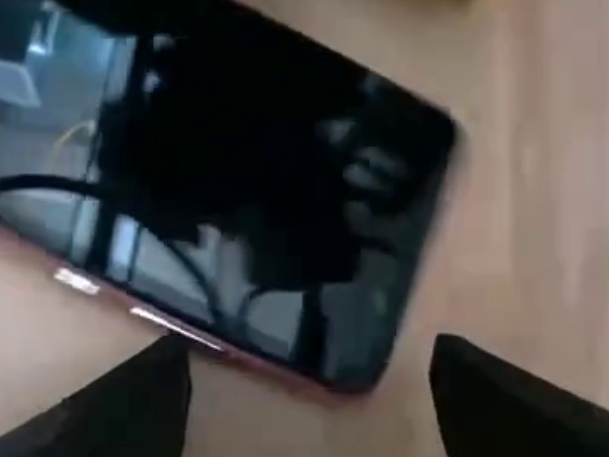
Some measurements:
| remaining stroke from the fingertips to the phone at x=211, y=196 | 0.4 inches. |
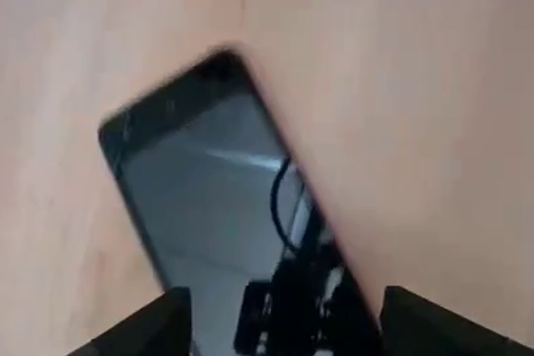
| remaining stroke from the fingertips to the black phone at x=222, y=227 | 2.9 inches. |
